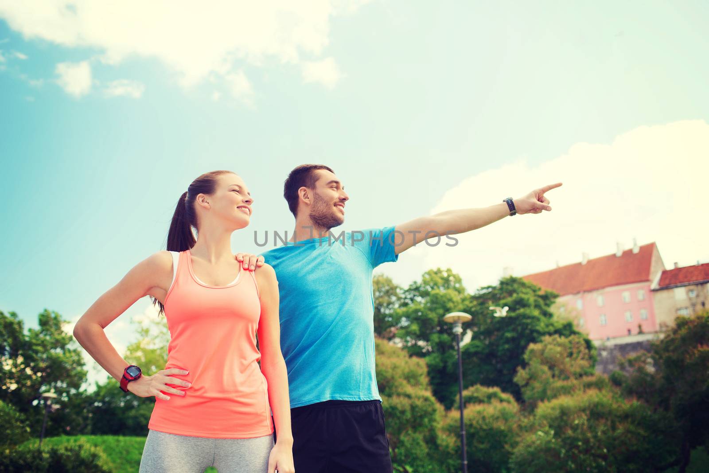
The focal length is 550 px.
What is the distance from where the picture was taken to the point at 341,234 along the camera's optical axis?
356 cm

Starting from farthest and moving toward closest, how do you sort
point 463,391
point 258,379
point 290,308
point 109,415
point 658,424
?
1. point 109,415
2. point 463,391
3. point 658,424
4. point 290,308
5. point 258,379

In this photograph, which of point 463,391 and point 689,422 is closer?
point 689,422

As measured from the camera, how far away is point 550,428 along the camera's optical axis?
62.5ft

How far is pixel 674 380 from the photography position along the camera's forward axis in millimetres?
19641

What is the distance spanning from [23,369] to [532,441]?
29.3m

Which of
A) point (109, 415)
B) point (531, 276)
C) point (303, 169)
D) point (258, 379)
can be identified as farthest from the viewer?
point (531, 276)

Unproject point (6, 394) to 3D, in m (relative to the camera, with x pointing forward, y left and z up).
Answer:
(31.67, 20.02, -9.09)

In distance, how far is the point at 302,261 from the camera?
3.20 m

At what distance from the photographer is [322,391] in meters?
2.82

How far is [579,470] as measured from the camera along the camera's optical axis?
17.4 m

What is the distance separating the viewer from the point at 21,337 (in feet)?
110

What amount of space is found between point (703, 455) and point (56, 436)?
32.1 metres

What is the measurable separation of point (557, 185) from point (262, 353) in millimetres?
2507

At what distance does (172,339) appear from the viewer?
7.73ft

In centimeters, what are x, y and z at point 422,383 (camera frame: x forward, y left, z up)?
(2338, -289, -624)

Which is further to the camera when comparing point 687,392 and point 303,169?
point 687,392

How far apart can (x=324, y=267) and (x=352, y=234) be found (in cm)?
48

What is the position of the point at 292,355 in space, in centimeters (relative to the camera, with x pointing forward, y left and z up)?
(295, 33, -64)

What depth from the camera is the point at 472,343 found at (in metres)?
34.6

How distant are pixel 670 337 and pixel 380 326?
2149 cm

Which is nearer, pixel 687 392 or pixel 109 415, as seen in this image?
pixel 687 392

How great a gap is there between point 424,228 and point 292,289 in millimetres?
1001
